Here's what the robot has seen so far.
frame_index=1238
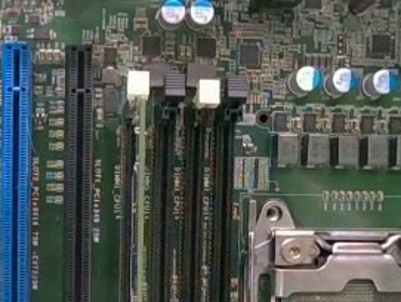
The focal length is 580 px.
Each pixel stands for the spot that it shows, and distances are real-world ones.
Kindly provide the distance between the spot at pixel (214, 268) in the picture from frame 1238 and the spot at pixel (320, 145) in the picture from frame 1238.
~0.055 meters.

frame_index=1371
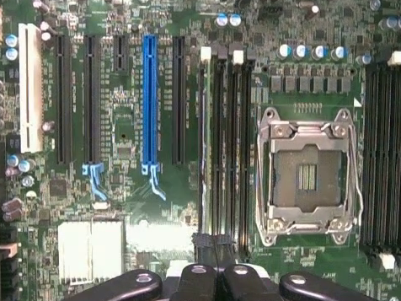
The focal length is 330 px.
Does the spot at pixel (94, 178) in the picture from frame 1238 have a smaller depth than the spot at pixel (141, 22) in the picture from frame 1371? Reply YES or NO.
YES.

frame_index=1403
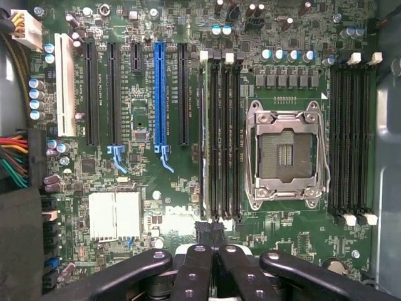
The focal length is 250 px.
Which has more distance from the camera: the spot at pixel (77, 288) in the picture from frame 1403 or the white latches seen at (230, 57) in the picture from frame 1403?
The white latches seen at (230, 57) in the picture from frame 1403.

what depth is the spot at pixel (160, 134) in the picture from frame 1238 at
~0.199 meters.

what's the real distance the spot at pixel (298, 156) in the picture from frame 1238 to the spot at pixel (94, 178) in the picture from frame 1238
~0.071 meters.

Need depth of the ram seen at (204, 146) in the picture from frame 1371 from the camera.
~0.245 meters.

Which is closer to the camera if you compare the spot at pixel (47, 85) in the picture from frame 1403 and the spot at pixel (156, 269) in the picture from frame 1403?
The spot at pixel (156, 269) in the picture from frame 1403.

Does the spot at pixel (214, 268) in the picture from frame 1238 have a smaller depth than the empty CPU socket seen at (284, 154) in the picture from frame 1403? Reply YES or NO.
YES.

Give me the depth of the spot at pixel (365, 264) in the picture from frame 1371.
~0.263 meters.

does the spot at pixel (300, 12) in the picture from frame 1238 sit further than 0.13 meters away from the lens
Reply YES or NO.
YES.

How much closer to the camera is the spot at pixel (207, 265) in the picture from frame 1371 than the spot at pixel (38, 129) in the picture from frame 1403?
0.099 meters.

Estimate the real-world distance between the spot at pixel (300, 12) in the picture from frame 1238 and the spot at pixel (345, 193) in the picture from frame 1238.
~0.065 meters.

